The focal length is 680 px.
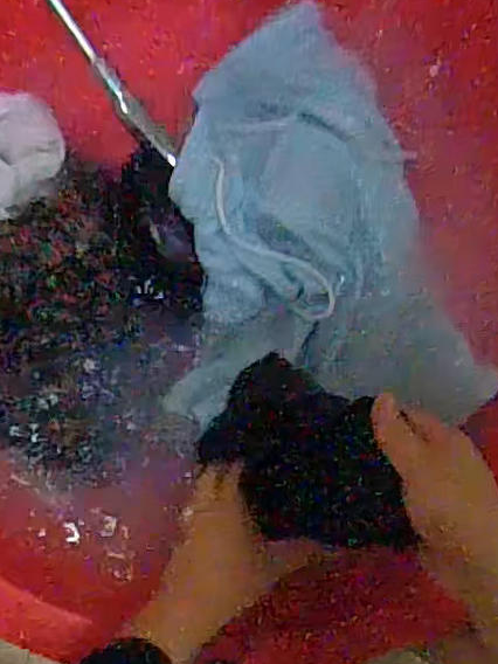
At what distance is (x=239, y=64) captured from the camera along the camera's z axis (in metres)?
0.660

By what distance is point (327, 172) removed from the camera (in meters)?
0.664

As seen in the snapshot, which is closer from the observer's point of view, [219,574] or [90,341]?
[219,574]

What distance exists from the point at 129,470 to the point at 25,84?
40.1 cm

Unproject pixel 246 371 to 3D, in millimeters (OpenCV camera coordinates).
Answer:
(-3, 37, 636)

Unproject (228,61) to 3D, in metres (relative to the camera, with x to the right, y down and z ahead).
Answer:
(-0.019, -0.257, 0.661)

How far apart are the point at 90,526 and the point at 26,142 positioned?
1.191ft

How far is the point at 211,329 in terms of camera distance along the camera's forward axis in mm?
640

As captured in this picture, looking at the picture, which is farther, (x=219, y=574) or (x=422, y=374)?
(x=422, y=374)

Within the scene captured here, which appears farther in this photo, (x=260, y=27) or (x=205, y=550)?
(x=260, y=27)

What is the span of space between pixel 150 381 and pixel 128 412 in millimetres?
34

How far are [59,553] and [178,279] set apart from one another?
0.267m

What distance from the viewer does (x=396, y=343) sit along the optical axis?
65.0 cm

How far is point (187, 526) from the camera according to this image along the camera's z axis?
58.5 centimetres

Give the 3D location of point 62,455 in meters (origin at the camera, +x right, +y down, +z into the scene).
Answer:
(-0.165, 0.109, 0.598)

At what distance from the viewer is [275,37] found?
663 mm

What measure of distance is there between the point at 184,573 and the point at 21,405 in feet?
0.673

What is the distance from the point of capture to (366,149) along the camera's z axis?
2.221ft

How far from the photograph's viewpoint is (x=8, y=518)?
56.6 centimetres

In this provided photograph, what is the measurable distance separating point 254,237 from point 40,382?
23.7 centimetres

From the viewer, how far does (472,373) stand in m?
0.617
